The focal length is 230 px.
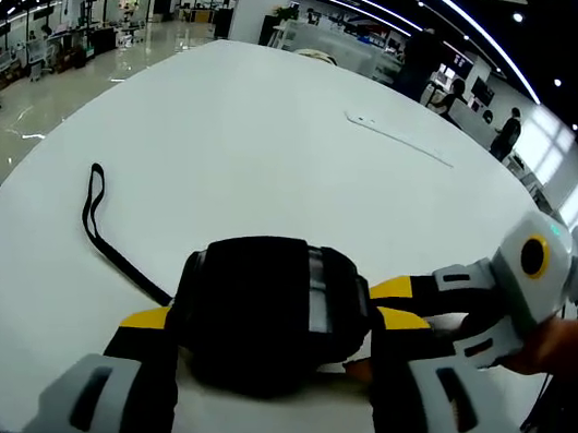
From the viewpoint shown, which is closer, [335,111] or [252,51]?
[335,111]

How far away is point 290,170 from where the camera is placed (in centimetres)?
24.0

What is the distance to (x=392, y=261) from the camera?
197 mm

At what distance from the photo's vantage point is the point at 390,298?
137 mm

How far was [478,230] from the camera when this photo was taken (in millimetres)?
290

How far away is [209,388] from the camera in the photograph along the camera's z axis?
0.324 feet

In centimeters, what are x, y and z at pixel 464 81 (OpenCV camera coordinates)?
(273.2, -204.1, 229.6)

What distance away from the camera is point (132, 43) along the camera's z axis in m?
2.79

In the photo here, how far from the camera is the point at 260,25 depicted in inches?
137.21

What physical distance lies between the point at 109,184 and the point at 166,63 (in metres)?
0.42

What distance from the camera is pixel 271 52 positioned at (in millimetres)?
661

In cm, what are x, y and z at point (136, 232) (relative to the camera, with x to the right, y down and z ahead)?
(-11.4, 1.3, 14.6)

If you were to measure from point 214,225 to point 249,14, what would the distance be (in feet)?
17.17

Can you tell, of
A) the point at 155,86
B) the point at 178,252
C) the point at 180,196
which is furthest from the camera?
the point at 155,86

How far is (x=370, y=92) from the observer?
61.8 cm

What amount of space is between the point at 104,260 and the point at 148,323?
0.08 meters

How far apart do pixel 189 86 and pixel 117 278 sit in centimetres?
33.8

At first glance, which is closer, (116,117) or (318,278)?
(318,278)

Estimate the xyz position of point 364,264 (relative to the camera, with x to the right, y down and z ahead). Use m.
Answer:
(0.065, 0.042, 0.187)

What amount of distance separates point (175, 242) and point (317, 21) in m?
5.64

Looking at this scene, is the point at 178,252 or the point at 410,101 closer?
the point at 178,252

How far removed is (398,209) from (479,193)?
357 millimetres

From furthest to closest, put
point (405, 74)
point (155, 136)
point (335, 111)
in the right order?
point (405, 74) → point (335, 111) → point (155, 136)
